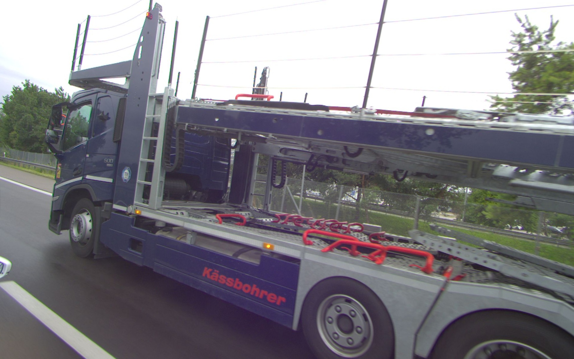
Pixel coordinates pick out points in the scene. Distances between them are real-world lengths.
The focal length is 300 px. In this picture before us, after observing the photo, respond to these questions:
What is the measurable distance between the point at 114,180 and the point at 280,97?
2.84 m

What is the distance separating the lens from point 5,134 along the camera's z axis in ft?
165

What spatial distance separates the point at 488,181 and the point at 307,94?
283cm

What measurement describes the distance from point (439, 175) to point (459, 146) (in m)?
2.51

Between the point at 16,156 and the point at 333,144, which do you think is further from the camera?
the point at 16,156

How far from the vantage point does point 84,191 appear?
470 centimetres

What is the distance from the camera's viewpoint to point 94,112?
4.67 metres

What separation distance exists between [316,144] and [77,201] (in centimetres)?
421

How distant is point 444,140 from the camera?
2064 mm

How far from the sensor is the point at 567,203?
3.52 meters

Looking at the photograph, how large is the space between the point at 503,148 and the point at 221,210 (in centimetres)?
385

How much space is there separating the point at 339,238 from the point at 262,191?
6.57 ft

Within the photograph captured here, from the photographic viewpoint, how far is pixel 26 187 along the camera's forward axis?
1389 centimetres

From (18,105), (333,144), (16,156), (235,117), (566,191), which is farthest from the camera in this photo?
(18,105)

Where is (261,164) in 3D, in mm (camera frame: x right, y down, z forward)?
(-505, -415, 5631)

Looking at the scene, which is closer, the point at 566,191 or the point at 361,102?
the point at 361,102

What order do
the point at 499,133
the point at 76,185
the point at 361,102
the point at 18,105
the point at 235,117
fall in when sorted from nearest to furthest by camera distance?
1. the point at 499,133
2. the point at 361,102
3. the point at 235,117
4. the point at 76,185
5. the point at 18,105

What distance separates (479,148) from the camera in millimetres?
1940

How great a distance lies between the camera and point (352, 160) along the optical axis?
4.96m

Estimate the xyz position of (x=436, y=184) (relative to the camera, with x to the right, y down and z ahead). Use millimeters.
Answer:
(2104, -38, 4184)

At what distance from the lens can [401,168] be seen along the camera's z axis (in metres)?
4.52

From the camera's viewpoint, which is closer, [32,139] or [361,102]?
[361,102]

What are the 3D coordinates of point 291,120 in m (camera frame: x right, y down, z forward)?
(0.03, -0.59, 2.67)
